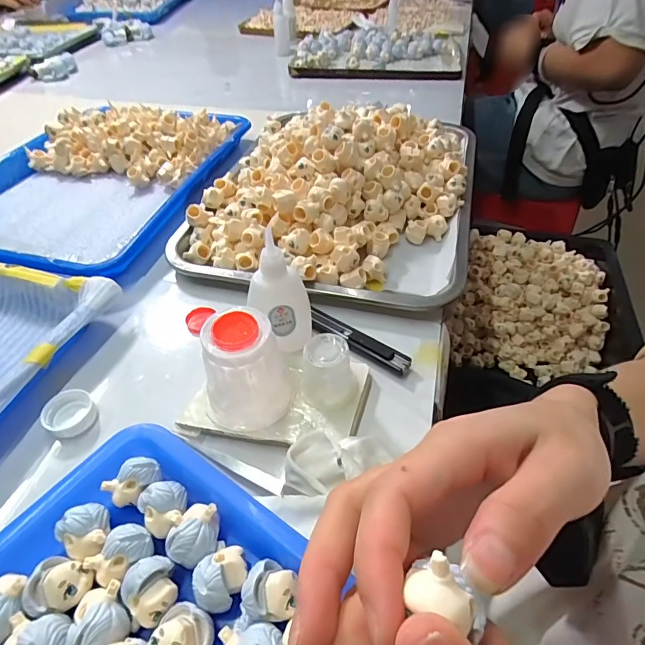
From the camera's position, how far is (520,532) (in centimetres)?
12.9

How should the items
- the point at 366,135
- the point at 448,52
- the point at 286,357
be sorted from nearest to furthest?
1. the point at 286,357
2. the point at 366,135
3. the point at 448,52

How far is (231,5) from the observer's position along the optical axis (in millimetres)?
1148

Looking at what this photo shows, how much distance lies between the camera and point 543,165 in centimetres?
89.2

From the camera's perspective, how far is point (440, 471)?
14.2 centimetres

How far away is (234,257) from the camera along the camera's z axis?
0.377 meters

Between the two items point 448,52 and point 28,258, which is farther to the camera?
point 448,52

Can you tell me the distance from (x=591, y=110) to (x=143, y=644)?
101.9cm

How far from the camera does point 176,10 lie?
1117mm

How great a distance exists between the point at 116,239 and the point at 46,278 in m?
0.091

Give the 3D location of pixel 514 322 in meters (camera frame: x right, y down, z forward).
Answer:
(0.274, 0.000, 0.613)

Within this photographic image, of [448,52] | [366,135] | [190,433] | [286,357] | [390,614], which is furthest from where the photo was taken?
[448,52]

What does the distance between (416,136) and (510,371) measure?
338mm

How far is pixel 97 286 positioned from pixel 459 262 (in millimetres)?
289

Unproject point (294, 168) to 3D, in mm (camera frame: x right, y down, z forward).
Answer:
(-26, -146, 408)

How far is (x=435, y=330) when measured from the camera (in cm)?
33.3

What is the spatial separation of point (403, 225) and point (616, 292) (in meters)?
0.398

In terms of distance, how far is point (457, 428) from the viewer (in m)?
0.155

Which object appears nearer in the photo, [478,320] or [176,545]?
[176,545]

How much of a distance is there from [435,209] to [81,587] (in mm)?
387

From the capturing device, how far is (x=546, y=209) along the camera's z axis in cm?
100.0

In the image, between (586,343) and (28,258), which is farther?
(586,343)

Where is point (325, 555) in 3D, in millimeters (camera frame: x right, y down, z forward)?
(1, 75, 139)
